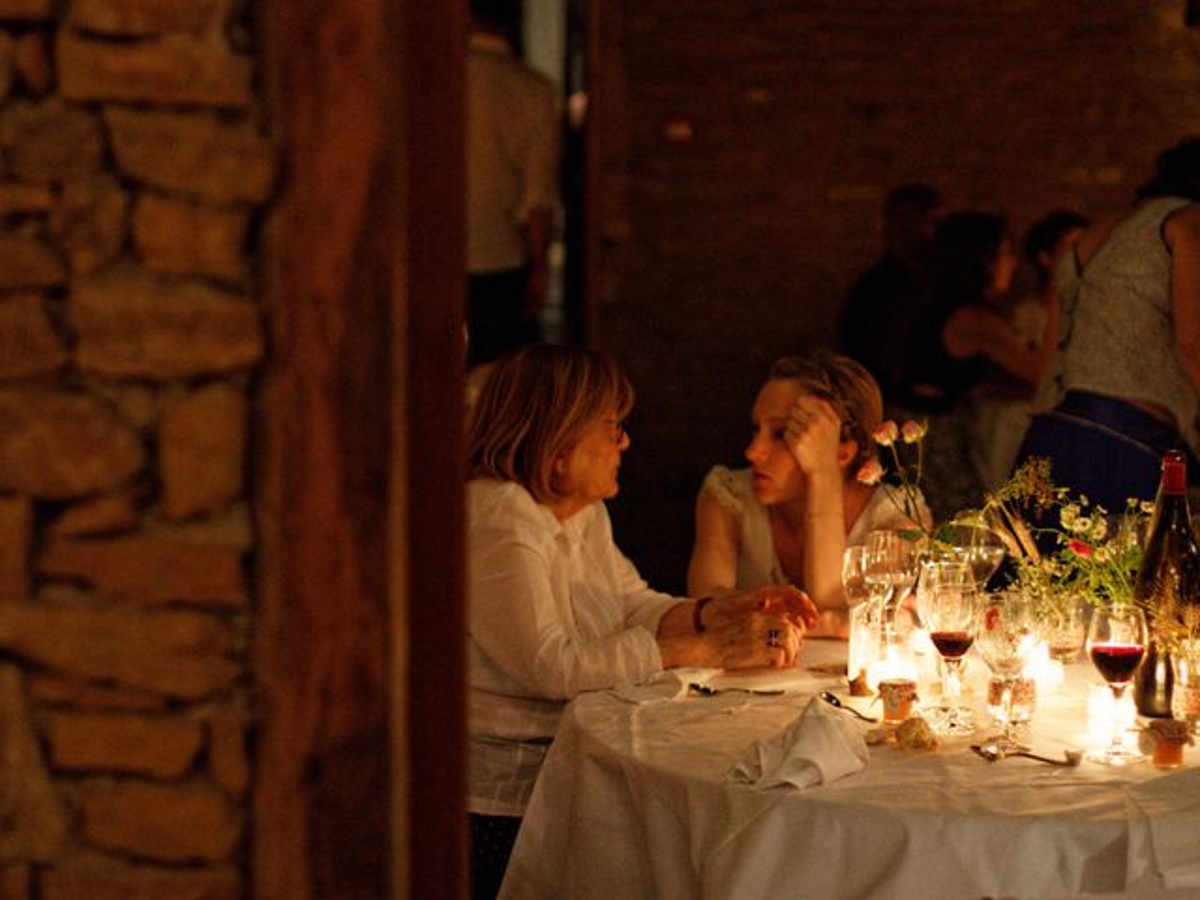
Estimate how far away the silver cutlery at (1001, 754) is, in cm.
227.5
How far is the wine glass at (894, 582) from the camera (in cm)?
279.1
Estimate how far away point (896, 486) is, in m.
2.807
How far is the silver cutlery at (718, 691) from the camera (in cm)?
267.2
